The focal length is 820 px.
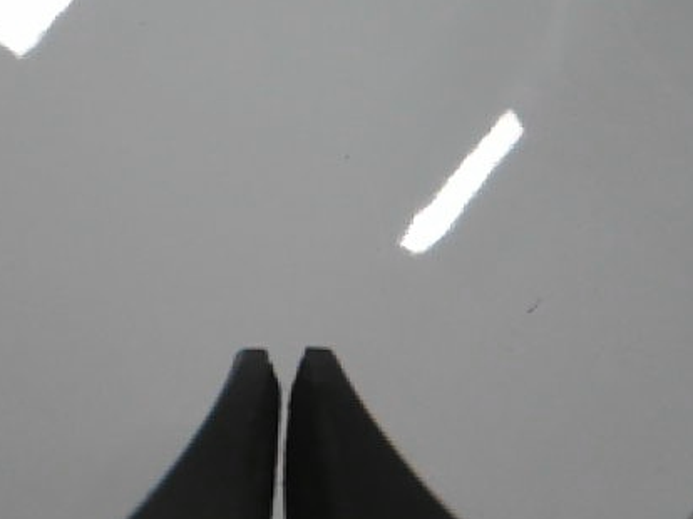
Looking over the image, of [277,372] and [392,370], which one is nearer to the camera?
[277,372]

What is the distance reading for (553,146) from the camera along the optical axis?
274mm

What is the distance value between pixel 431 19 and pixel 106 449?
0.17 m

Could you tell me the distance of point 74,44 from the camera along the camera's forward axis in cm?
25.9

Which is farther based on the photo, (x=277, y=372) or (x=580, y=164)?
(x=580, y=164)

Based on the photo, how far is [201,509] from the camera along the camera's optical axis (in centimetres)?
7.6

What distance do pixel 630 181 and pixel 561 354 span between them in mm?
60

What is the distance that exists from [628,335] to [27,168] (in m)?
0.20

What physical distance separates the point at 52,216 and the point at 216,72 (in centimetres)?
7.0

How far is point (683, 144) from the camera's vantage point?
10.94 inches

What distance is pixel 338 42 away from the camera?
0.27 meters

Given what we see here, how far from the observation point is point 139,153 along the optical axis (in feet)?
0.86

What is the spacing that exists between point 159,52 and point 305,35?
1.92 inches

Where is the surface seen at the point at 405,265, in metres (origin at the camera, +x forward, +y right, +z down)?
(0.268, 0.019, 0.002)

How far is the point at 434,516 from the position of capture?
0.08 m

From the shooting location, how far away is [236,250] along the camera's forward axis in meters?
0.26

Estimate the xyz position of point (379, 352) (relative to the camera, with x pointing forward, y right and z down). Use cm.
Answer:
(26.5, 1.0, 2.9)

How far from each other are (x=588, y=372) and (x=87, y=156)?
0.17 m

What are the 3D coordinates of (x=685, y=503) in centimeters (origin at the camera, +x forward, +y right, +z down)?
(26.8, 10.1, 7.2)

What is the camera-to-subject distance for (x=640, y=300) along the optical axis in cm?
27.3

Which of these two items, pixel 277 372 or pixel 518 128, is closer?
pixel 277 372
